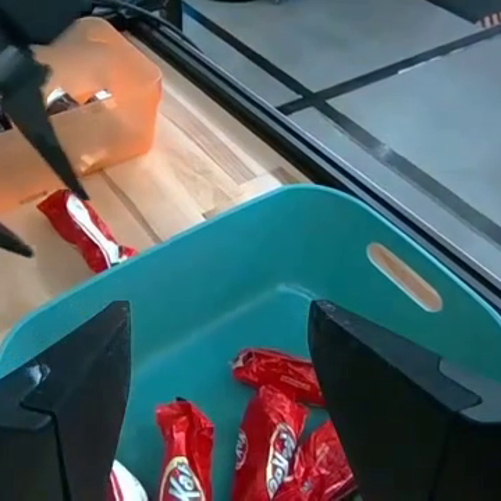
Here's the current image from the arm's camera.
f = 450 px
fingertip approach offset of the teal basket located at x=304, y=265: 6.6in.
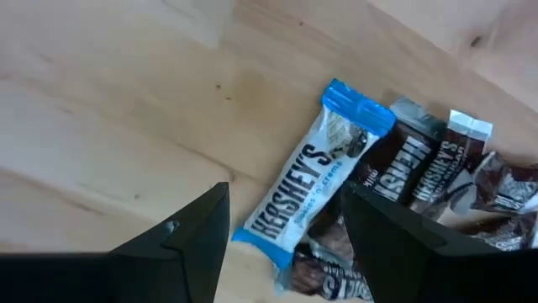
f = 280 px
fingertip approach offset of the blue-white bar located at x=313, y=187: 0.5in.
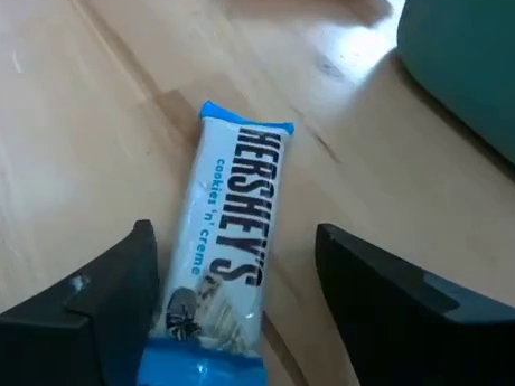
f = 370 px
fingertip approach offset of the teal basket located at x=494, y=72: 0.9in.
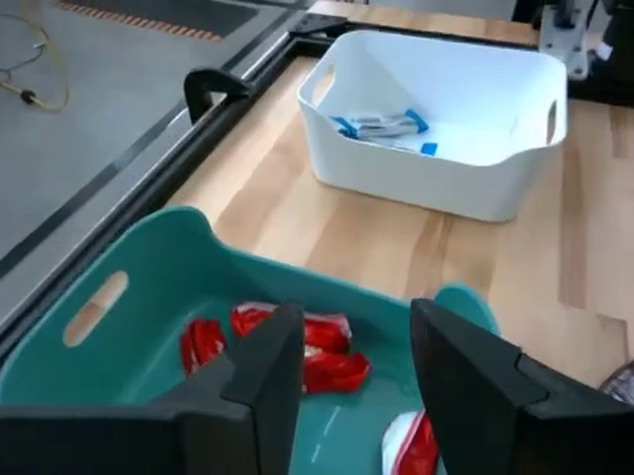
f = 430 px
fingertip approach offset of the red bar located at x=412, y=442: 2.7in.
